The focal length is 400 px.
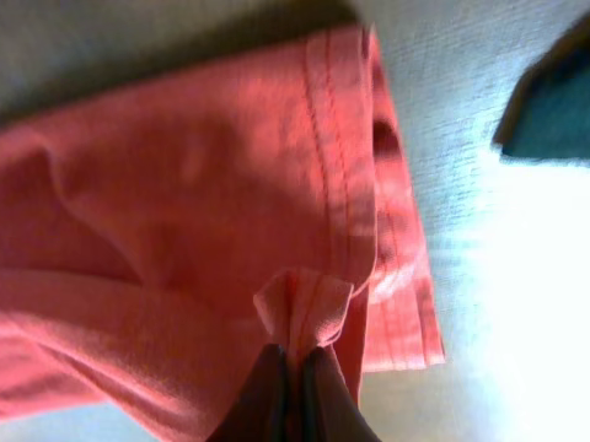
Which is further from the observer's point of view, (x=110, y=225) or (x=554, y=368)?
(x=554, y=368)

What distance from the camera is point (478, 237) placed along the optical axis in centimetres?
16.4

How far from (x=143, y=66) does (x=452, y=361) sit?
210 millimetres

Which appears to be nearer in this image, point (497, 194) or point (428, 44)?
point (428, 44)

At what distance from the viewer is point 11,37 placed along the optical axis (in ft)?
0.395

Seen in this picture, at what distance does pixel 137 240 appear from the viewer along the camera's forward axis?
16.1 cm

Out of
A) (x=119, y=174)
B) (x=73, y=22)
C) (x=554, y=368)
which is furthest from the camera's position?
(x=554, y=368)

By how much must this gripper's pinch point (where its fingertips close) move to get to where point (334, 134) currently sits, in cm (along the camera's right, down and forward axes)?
(1.3, -6.2, 3.1)

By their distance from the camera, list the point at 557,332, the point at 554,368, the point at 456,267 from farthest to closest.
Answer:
the point at 554,368 > the point at 557,332 > the point at 456,267

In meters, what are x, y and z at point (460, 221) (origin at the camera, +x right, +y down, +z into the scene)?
(0.066, 0.000, 0.160)

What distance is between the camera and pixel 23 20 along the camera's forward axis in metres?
0.117

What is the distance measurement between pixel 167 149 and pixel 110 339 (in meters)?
0.093

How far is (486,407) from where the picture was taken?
25.3cm

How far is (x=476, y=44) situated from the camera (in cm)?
11.7

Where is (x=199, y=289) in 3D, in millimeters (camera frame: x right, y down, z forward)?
(-40, 29, 169)

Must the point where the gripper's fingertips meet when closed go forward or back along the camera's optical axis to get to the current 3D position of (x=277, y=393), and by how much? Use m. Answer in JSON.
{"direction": "back", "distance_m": 0.026}

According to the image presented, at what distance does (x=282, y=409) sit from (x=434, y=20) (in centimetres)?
10.9

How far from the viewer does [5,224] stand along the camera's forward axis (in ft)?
0.540

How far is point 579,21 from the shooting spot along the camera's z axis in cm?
11.3

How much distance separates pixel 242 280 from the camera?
162 millimetres

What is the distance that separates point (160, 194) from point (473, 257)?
13.2 centimetres

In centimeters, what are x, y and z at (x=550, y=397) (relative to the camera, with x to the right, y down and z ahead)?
(15.6, 10.8, 24.3)

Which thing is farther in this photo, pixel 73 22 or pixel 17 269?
pixel 17 269

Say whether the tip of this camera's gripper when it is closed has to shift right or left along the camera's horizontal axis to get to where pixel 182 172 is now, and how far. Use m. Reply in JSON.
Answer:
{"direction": "left", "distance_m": 0.040}

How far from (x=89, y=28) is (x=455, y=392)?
25.9 cm

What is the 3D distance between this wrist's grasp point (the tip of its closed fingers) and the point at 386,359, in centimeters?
12.0
